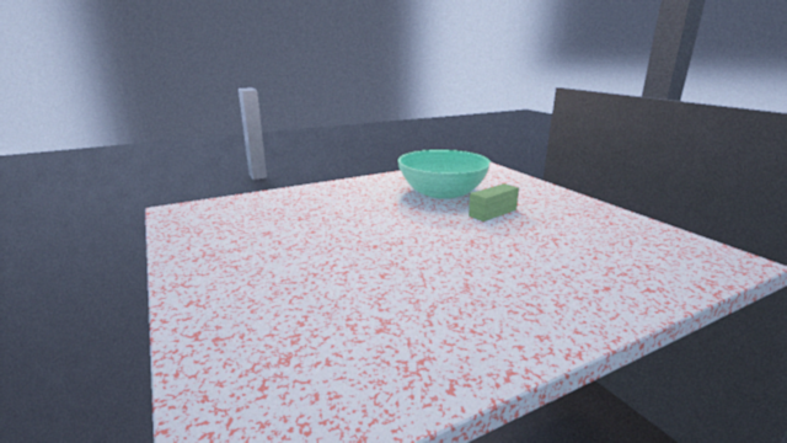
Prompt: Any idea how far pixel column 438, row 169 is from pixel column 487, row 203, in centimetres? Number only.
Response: 25.4

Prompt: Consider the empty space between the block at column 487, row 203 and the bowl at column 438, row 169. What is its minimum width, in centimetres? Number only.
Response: 3.8

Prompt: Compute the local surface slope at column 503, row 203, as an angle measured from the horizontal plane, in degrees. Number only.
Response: 90

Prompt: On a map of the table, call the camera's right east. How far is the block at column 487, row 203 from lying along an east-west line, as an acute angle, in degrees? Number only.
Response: 39

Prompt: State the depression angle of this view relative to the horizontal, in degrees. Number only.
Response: 22

